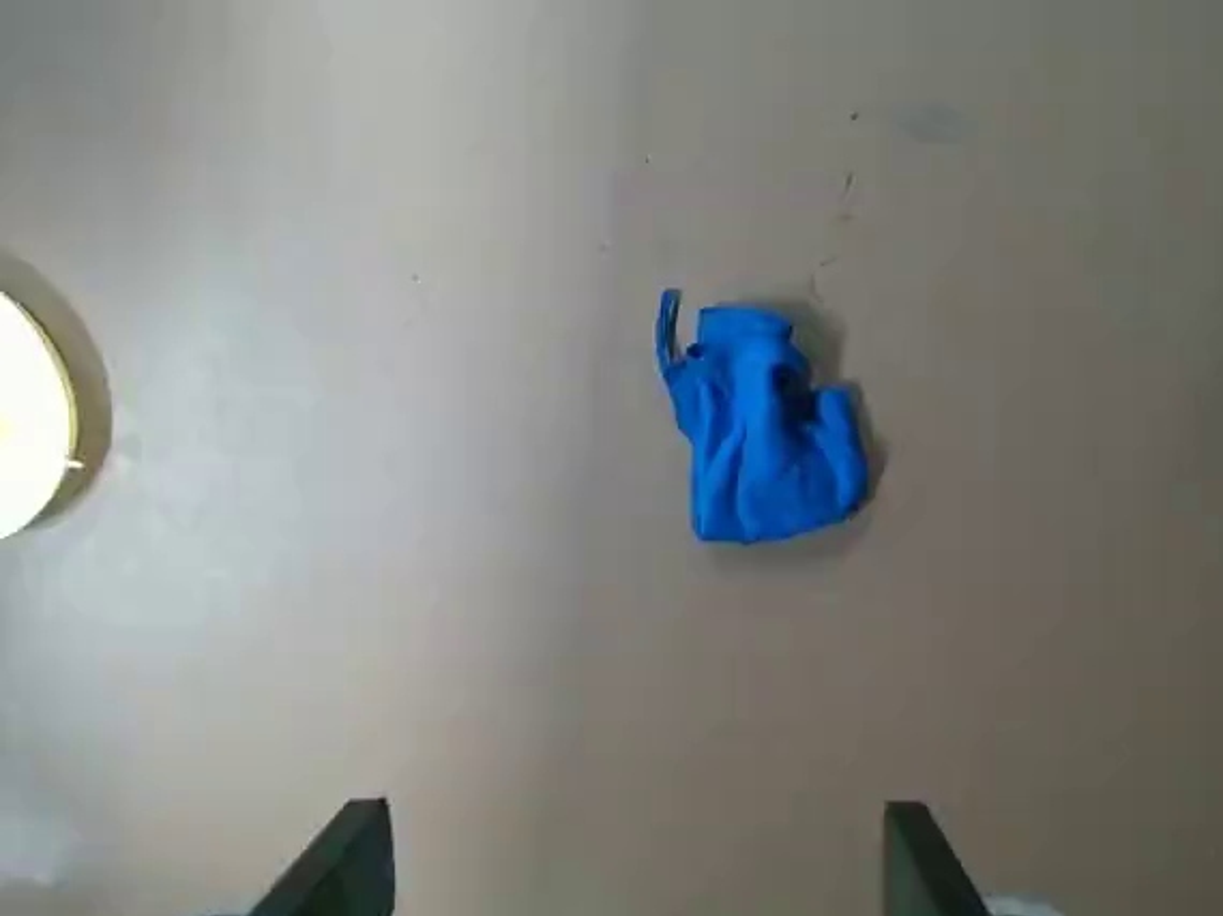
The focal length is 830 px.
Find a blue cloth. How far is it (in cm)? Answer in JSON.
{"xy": [779, 466], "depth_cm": 48.7}
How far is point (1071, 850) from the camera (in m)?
0.587
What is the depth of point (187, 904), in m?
0.607
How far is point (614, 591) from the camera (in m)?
0.545
